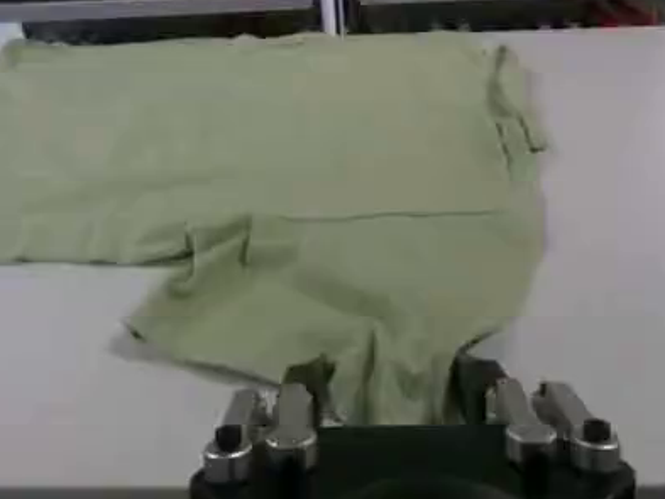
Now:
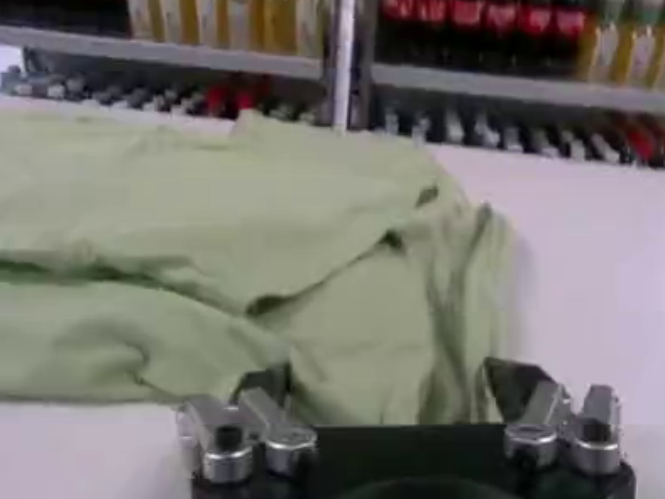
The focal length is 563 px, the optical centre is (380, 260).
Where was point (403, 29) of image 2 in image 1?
out of view
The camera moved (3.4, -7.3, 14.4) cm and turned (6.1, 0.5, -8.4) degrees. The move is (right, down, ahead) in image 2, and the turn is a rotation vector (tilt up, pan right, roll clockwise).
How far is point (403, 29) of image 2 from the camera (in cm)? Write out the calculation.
In image 1: out of view, so can't triangulate
Depth by eye ≈ 118.7 cm
